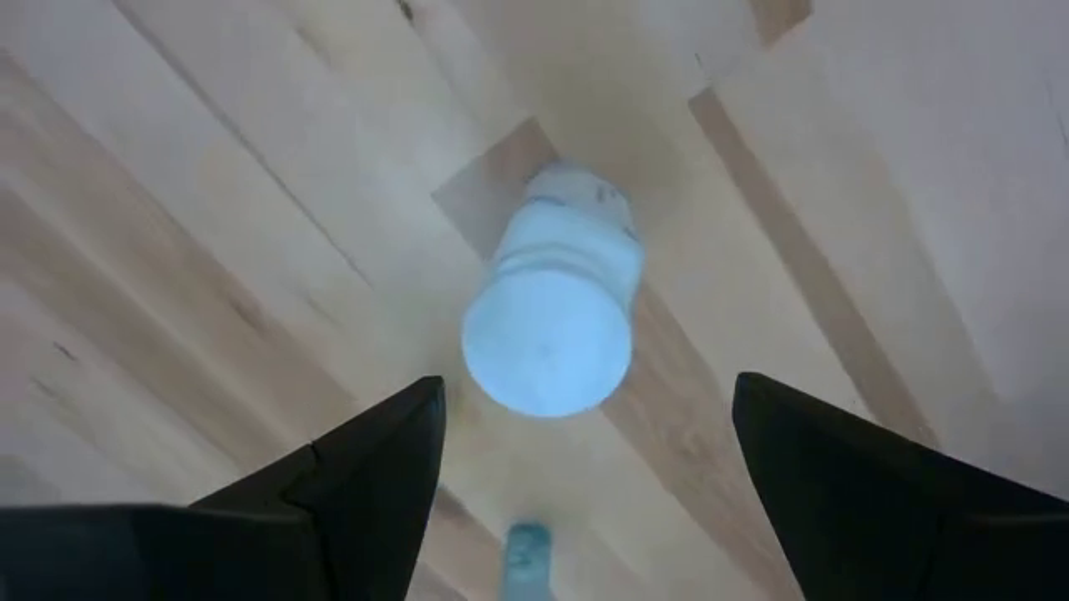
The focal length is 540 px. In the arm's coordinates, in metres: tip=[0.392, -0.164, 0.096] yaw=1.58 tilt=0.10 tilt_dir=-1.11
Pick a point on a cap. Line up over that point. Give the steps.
Cap: pixel (547, 341)
Where the gripper would land: (590, 364)
Gap right in the image ≈ -0.010 m
Gap up in the image ≈ 0.005 m
Image right, in the arm's axes = (cos(yaw), sin(yaw)) = (cos(1.58), sin(1.58)) = (-0.009, 1.000)
Image up, in the arm's axes = (-sin(yaw), cos(yaw)) = (-1.000, -0.009)
Move = gap right × image right + gap up × image up = -0.010 × (-0.009, 1.000) + 0.005 × (-1.000, -0.009) = (-0.005, -0.010) m
Target = tip + move = (0.392, -0.164) + (-0.005, -0.010) = (0.387, -0.174) m
Distance to move = √((-0.005)² + (-0.010)²) = 0.011 m
Lined up already (within 0.02 m)? 0.011 < 0.02, so yes
